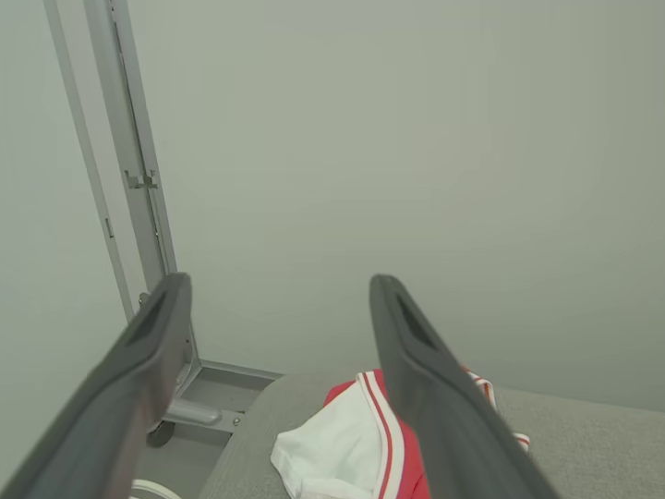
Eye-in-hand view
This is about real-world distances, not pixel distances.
As the crow flies, the point at <312, 398> to the point at <620, 45> is 54.7 centimetres.
Of the point at <312, 398> and the point at <486, 245>, nearest the camera position is the point at <312, 398>.
In this image, the depth of the point at <444, 428> is roughly 7.2 centimetres.
Seen from the camera, the point at <169, 460> lies at a depth of 78.2 centimetres.
As far as I can tell, the point at <490, 203> is 68.7 centimetres from the camera.
The actual distance between the point at <444, 428> and the point at <169, 460> is close to 85.8 centimetres.
The point at <465, 175> is at a depth of 67.8 centimetres.
In camera coordinates, the point at <620, 45> has a depth of 58.2 centimetres.
